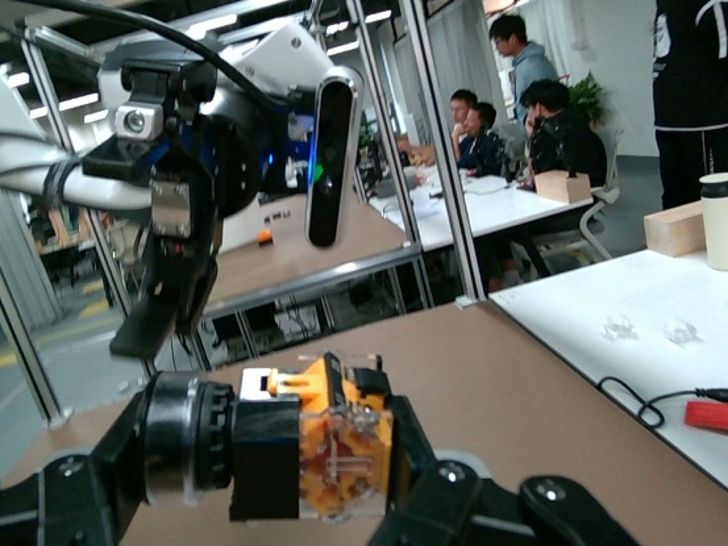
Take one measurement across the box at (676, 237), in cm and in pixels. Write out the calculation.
Actual span ≈ 11.6 cm
Edges: (670, 209), (681, 254)
Apparent span = sqrt((681 - 670)^2 + (254 - 209)^2) = 46 px
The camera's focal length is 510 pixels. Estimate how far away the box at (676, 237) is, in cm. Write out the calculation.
Depth = focal length * actual span / apparent span = 510 * 11.6 / 46 = 128.6 cm
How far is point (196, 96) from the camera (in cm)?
27.1
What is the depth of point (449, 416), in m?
0.896
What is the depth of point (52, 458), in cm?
112.9
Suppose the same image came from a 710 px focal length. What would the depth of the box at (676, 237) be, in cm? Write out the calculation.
Depth = focal length * actual span / apparent span = 710 * 11.6 / 46 = 179.0 cm
